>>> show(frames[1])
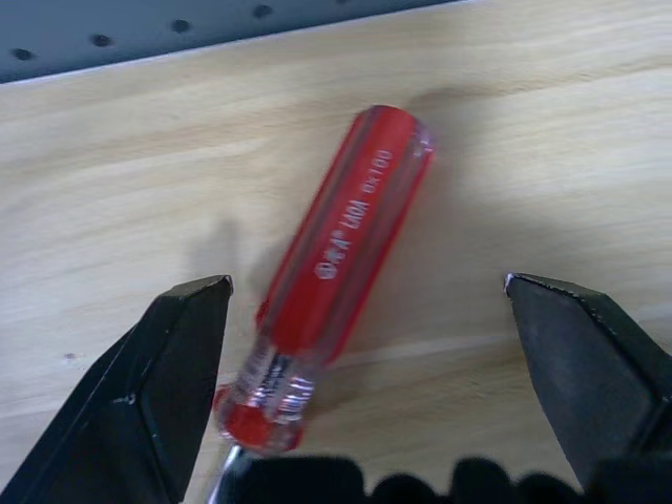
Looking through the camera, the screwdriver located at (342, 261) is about 9.9 centimetres away.
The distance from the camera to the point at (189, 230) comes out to 12.2 centimetres.
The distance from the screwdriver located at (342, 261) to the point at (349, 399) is 3.7 centimetres.
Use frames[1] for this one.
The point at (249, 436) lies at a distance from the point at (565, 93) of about 12.7 centimetres.
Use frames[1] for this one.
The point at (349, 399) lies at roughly 10.8 centimetres from the camera.
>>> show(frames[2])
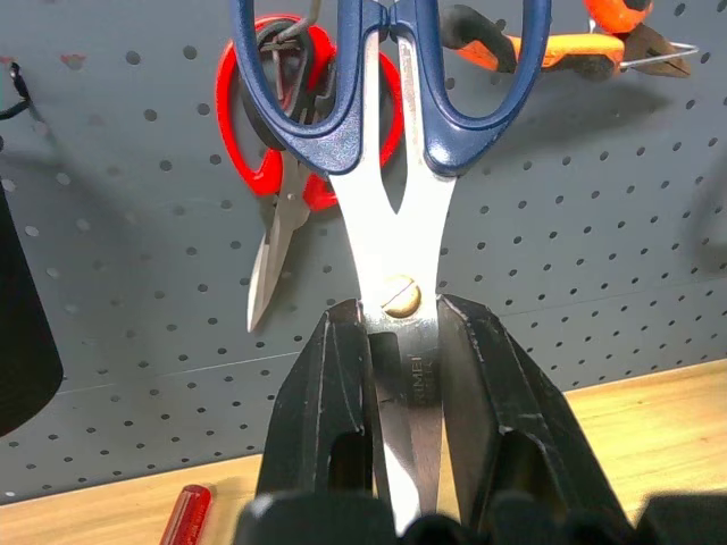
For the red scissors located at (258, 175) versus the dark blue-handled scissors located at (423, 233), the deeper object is the red scissors.
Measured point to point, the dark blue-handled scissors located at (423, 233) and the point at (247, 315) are 19.9 centimetres apart.
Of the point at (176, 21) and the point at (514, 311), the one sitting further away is the point at (514, 311).
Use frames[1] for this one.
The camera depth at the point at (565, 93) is 11.9 centimetres.
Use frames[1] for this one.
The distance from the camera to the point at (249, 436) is 9.6 centimetres.
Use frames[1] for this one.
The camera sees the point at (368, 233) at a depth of 10.0 centimetres.
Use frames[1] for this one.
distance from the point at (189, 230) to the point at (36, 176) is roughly 5.5 centimetres
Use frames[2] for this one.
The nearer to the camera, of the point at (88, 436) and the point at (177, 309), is the point at (177, 309).
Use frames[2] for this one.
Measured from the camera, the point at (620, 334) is 34.7 centimetres away.
